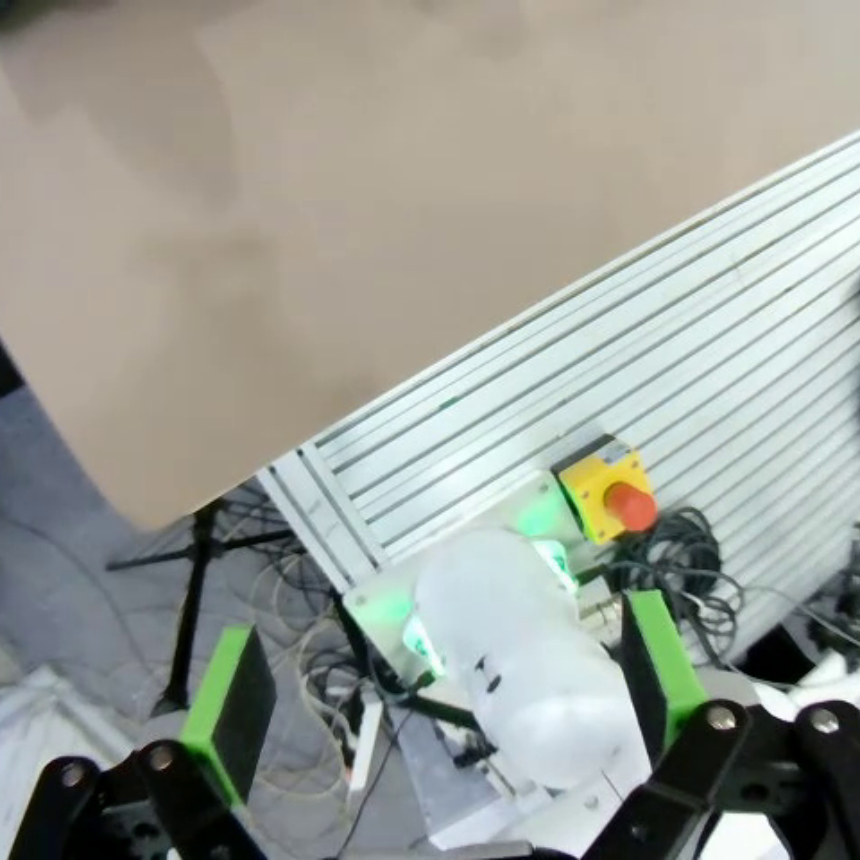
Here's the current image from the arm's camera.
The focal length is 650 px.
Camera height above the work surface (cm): 42.1
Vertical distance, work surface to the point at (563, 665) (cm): 7.6
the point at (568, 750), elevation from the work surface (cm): 13.1
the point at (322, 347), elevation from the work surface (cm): 0.0
